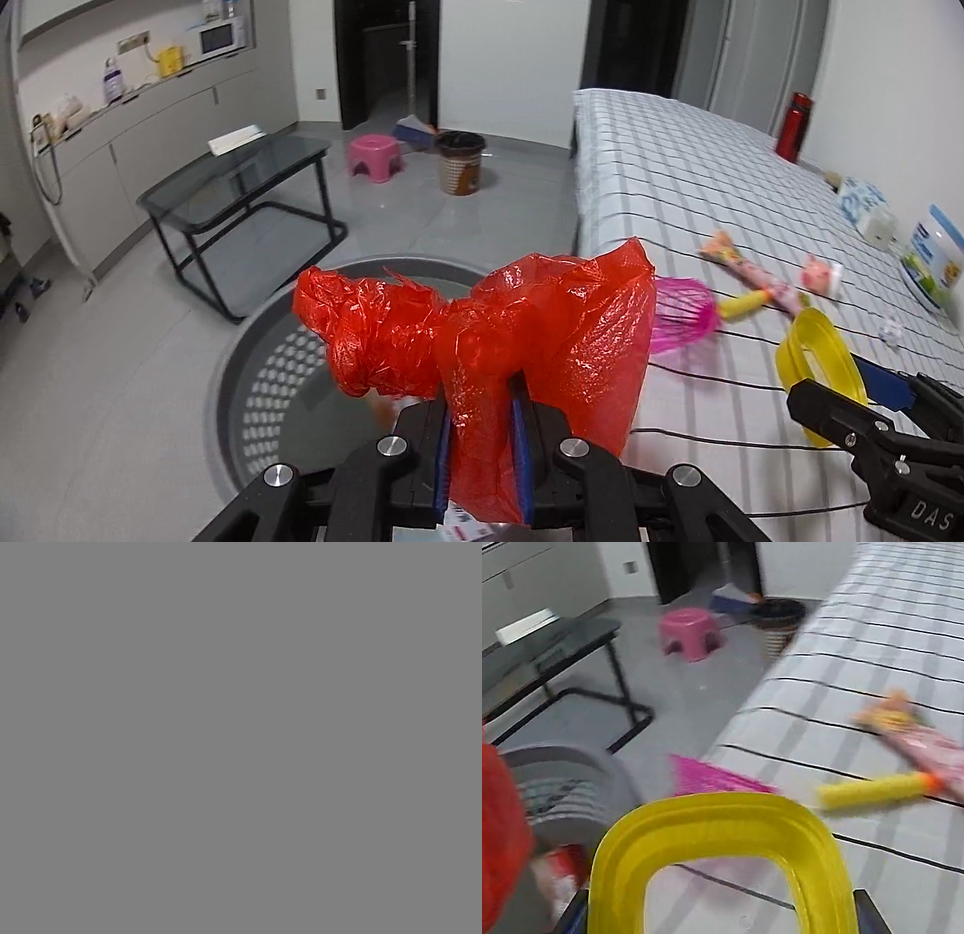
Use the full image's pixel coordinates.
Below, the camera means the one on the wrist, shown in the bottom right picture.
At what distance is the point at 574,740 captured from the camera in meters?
1.712

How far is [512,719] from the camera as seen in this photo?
1.965 meters

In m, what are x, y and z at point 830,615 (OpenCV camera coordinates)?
(0.116, -0.137, 0.445)

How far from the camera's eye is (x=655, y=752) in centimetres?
155.2

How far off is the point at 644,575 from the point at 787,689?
285.7 centimetres

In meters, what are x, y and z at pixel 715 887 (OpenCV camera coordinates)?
(-0.004, 0.072, 0.198)

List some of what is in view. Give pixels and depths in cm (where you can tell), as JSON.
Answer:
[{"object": "yellow square plastic ring", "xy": [719, 916]}, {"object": "yellow handle", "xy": [871, 787], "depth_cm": 22.0}, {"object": "pink snack wrapper", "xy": [960, 763], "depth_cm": 21.2}]

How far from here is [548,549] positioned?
249.0 cm

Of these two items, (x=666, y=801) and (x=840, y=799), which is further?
(x=840, y=799)

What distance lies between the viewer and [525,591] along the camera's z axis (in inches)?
95.65

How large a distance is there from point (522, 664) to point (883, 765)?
1419 millimetres

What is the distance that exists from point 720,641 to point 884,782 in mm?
2056

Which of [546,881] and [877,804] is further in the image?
[546,881]

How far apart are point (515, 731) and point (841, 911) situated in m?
2.045

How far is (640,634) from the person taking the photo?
8.326ft

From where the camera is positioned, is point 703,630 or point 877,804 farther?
point 703,630

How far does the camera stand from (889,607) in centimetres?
45.1

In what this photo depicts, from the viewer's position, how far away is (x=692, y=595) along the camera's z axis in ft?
9.732
